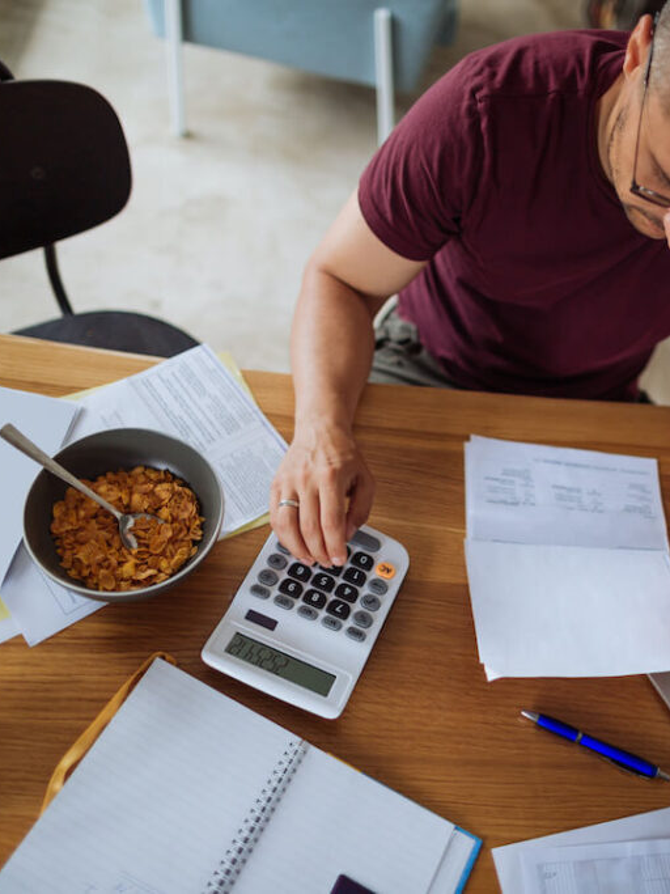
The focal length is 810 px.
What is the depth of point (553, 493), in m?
0.911
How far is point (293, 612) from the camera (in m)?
0.772
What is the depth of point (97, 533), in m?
0.766
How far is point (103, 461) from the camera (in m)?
0.784
